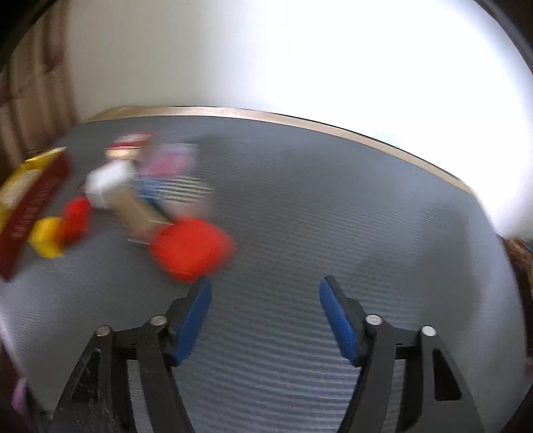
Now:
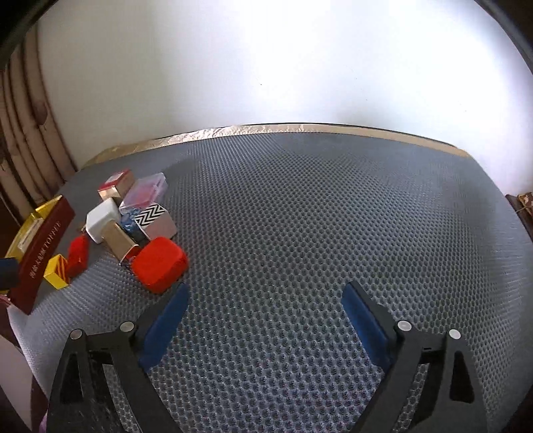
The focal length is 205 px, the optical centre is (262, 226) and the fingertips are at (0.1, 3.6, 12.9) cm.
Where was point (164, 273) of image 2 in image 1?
[197, 260]
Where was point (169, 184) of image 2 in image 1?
[192, 158]
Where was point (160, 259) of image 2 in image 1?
[194, 243]
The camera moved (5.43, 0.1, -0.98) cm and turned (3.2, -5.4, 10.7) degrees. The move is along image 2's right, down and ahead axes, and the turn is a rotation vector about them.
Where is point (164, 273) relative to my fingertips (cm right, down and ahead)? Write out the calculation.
In image 1: (197, 260)
Lens distortion: too large to triangulate
Depth by eye ≈ 14.8 cm
Right of the camera ≈ -7.9 cm
Down from the camera ≈ 3.8 cm
From the fingertips = (right, down, depth) − fingertips = (-7.9, 3.8, 14.8) − (0.1, 3.6, 12.9) = (-8.0, 0.2, 1.9) cm
Between the fingers? no
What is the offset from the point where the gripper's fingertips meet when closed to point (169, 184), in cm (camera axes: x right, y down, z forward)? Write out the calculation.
In image 1: (192, 158)
Lens distortion: too large to triangulate
Depth by eye ≈ 28.1 cm
Right of the camera ≈ -14.0 cm
Down from the camera ≈ -6.2 cm
From the fingertips = (right, down, depth) − fingertips = (-14.0, -6.2, 28.1) − (0.1, 3.6, 12.9) = (-14.1, -9.8, 15.2) cm
Between the fingers? no
